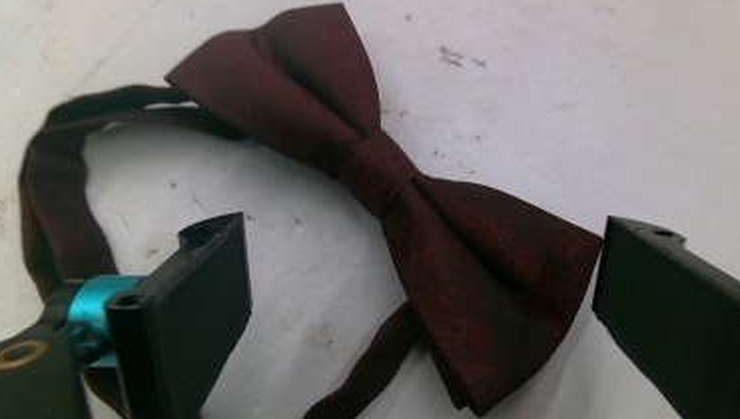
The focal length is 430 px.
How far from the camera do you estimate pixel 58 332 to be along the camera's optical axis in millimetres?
64

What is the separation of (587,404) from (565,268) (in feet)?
0.143

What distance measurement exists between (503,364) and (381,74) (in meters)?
0.096

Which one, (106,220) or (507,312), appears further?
(106,220)

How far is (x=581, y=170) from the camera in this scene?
130 millimetres

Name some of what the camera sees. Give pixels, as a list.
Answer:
- dark red bow tie (395, 190)

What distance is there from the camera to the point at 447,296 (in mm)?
87

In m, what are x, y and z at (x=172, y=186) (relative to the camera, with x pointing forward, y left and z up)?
(0.130, 0.059, 0.007)

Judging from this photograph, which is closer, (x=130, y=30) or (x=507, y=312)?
(x=507, y=312)

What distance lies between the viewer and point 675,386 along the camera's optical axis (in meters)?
0.071

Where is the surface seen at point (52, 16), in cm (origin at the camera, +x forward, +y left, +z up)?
(15.1, 10.9, 6.6)

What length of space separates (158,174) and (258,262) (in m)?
0.042

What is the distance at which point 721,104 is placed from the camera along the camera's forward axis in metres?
0.136

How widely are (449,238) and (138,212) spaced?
0.302ft

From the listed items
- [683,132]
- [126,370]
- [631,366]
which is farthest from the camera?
[683,132]

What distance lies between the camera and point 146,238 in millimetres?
125

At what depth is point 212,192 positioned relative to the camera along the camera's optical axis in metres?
0.129

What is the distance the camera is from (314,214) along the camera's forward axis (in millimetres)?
126
